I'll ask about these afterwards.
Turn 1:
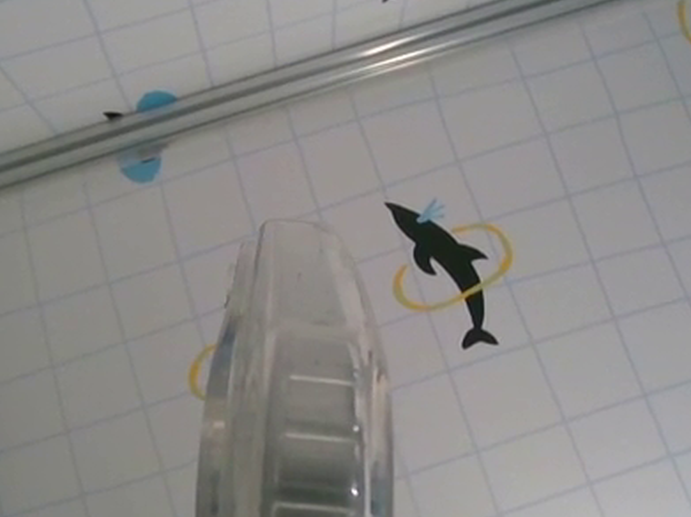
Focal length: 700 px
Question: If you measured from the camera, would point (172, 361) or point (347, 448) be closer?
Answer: Point (347, 448).

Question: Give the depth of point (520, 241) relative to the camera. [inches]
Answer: 30.6 inches.

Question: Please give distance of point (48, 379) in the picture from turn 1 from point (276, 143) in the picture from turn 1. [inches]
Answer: 14.3 inches.

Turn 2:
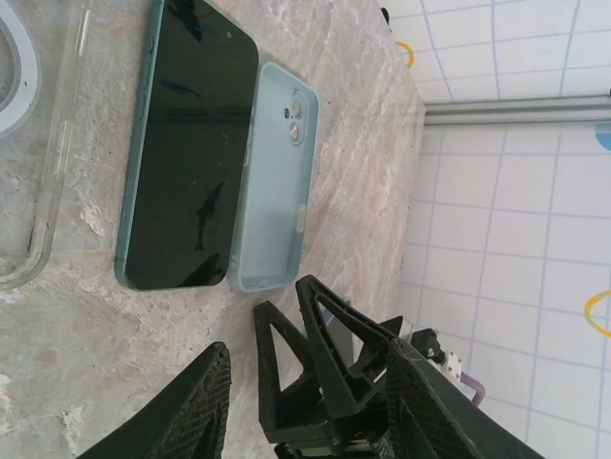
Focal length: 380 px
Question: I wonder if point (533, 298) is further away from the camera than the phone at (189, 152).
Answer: Yes.

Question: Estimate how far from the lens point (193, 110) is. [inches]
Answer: 7.6 inches.

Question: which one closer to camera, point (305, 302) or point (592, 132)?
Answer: Point (305, 302).

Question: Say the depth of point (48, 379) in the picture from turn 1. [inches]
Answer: 28.0 inches.

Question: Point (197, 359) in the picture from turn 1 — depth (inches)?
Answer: 28.6 inches.

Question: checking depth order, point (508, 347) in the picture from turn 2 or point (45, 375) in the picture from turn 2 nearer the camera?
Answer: Point (45, 375) in the picture from turn 2.

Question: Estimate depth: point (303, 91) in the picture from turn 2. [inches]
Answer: 11.7 inches.

